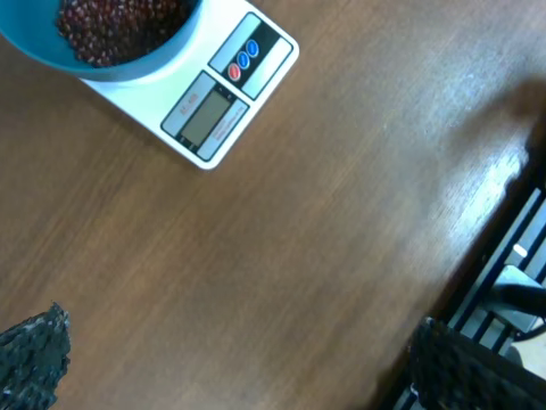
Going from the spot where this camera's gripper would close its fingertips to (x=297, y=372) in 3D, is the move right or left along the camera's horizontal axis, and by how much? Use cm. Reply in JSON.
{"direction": "right", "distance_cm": 3.0}

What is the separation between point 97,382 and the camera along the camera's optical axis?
32.7 centimetres

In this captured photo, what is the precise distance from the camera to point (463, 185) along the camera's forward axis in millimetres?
383

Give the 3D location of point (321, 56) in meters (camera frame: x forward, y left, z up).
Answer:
(0.377, -0.048, 0.150)

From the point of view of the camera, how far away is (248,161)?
35.9 cm

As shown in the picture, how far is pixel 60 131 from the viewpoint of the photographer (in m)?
0.341

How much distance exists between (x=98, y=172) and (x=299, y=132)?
199mm

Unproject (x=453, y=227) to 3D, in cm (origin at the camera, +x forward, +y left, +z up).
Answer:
(37.8, -17.8, -2.2)

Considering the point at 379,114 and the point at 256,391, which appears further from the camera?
the point at 379,114

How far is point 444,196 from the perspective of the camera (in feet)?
1.246

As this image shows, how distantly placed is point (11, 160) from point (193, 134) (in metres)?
0.177

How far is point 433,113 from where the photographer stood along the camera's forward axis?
0.386m

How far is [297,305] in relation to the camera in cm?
35.4

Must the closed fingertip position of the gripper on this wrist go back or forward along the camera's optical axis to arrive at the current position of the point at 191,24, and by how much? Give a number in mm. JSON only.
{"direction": "forward", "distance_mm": 172}

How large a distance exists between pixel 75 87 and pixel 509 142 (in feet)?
1.438

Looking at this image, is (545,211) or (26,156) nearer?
(26,156)

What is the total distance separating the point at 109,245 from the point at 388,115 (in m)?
0.301

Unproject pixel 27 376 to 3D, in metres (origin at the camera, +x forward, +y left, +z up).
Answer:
(0.075, 0.052, -0.037)

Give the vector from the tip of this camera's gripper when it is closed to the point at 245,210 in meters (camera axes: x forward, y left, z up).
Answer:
(0.260, 0.019, 0.029)

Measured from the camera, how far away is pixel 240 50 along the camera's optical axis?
1.136 ft

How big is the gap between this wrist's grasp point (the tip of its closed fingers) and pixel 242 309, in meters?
0.262

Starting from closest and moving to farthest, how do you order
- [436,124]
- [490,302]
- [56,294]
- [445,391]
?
[445,391] < [56,294] < [490,302] < [436,124]

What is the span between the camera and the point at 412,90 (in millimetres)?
385

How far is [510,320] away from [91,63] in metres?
0.442

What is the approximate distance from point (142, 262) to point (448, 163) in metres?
0.317

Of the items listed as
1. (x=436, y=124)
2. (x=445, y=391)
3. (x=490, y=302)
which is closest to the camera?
(x=445, y=391)

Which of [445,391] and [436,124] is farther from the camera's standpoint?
[436,124]
